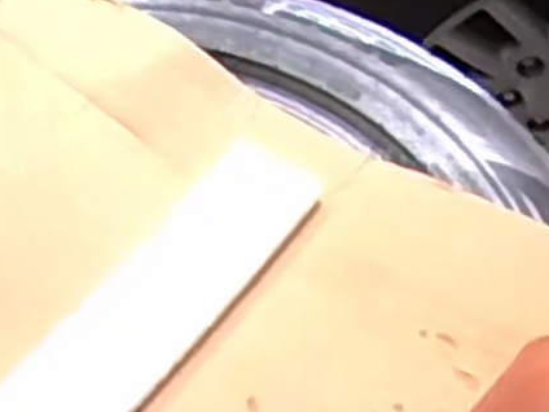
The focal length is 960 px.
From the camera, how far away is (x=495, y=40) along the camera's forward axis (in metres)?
1.51

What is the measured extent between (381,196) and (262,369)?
6.32 inches

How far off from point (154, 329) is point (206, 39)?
10.28 inches

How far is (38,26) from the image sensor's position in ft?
2.43

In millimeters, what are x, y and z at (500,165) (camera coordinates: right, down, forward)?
(152, -27, 725)

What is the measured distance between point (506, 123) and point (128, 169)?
27.3 centimetres

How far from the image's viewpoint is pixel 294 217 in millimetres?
688

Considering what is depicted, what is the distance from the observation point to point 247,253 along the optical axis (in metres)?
0.67

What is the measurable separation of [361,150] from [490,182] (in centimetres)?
9.1

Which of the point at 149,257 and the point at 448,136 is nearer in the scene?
the point at 149,257

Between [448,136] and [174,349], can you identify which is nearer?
[174,349]

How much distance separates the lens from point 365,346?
626 millimetres

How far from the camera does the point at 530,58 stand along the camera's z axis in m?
1.53

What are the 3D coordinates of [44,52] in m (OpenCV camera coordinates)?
(-0.176, -0.120, 0.734)

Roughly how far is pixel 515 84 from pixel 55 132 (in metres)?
1.01

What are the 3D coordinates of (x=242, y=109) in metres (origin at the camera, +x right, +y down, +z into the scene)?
(-0.025, -0.071, 0.731)

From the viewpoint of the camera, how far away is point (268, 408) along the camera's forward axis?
0.60 metres

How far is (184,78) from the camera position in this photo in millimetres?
739

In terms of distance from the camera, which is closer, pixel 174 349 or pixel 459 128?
pixel 174 349

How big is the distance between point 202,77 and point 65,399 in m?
0.28

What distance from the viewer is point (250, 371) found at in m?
0.62
